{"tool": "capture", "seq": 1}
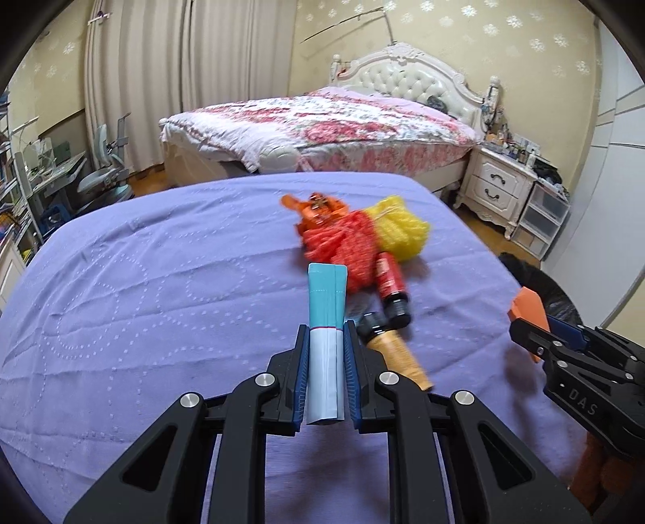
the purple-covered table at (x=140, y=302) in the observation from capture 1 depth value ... 18.1 centimeters
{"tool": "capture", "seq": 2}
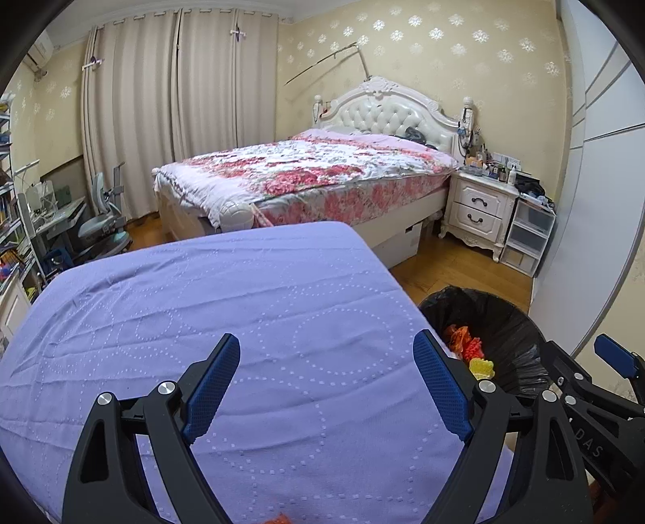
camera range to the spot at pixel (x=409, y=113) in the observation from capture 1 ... 141.2 centimeters
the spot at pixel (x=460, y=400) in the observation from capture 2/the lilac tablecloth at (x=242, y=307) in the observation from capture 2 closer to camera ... The spot at pixel (x=460, y=400) in the observation from capture 2
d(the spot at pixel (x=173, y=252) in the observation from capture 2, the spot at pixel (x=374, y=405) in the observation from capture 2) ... 40.7 centimeters
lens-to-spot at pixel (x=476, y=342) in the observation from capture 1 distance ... 17.5 centimeters
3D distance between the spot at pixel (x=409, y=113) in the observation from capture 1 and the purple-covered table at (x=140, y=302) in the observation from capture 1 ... 183.8 centimeters
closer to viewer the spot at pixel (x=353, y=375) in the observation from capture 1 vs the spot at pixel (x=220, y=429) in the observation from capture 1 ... The spot at pixel (x=220, y=429) in the observation from capture 1
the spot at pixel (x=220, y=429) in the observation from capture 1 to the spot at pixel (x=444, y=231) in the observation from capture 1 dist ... 31.5 centimeters
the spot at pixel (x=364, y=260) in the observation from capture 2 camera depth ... 37.0 centimeters
